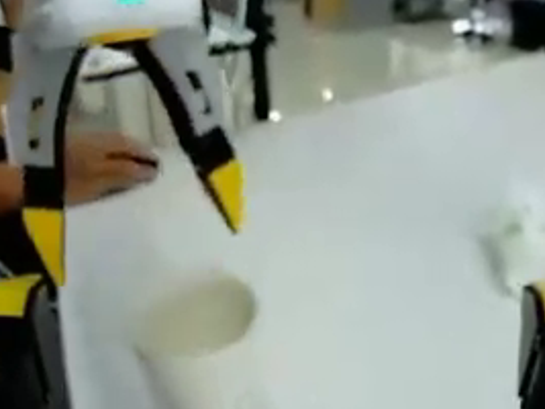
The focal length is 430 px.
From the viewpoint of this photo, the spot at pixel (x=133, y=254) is 43.9 centimeters away.
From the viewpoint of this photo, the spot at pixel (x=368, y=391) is 28.8 centimeters away.
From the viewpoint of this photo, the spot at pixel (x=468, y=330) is 32.1 centimeters away.
